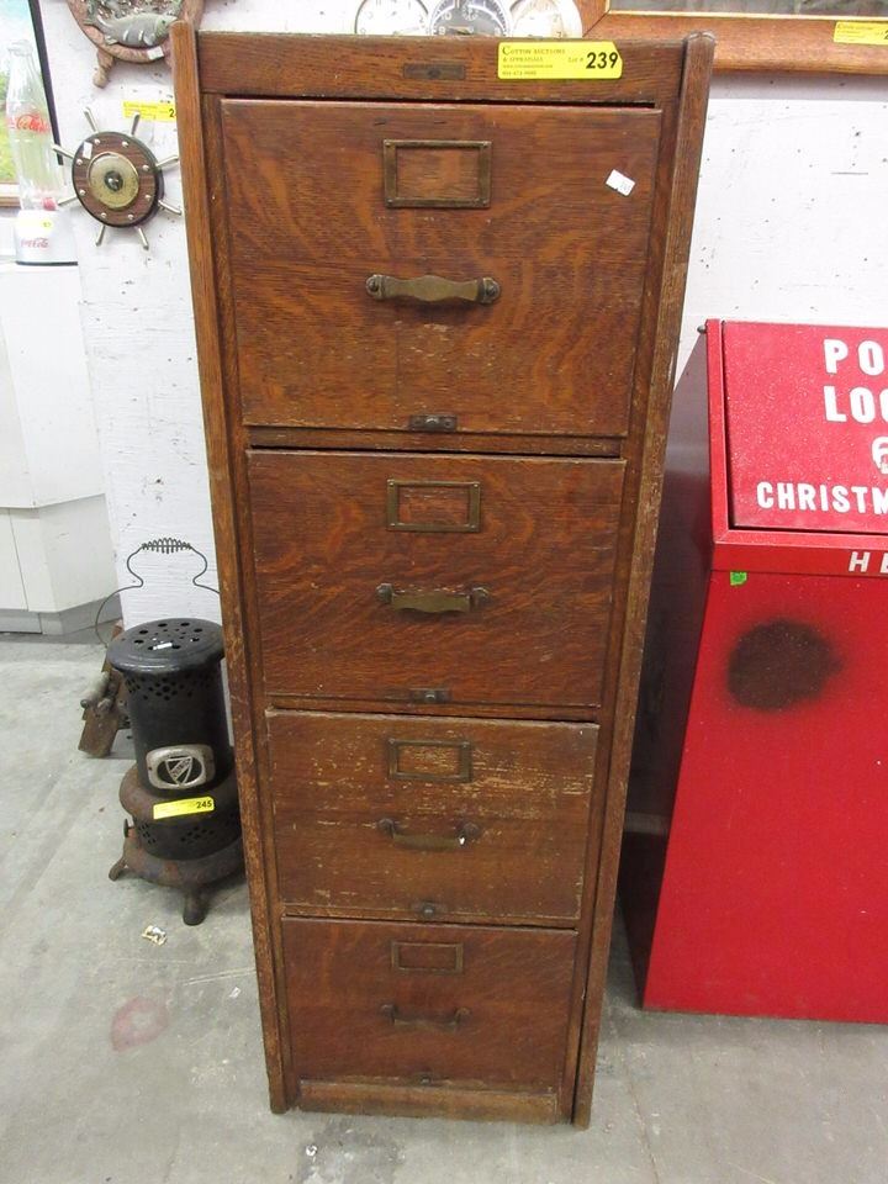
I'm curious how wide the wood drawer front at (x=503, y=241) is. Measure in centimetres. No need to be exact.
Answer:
Approx. 36 cm.
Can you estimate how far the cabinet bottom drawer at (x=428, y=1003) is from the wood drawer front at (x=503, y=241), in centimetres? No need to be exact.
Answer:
Approx. 86 cm.
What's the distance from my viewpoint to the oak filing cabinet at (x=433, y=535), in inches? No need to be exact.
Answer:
Approx. 39 in.
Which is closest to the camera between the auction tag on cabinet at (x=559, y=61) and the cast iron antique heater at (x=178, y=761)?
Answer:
The auction tag on cabinet.
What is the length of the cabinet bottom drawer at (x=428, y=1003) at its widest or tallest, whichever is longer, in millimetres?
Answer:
Approx. 335 mm.
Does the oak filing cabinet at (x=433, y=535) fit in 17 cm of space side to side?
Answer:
No.
